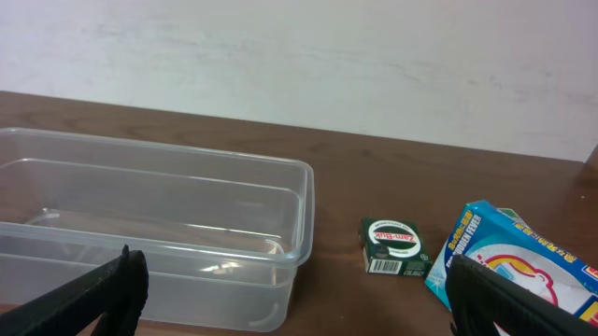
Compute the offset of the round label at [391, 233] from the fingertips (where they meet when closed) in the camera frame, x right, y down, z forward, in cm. [10.4, 3.9, 23.6]
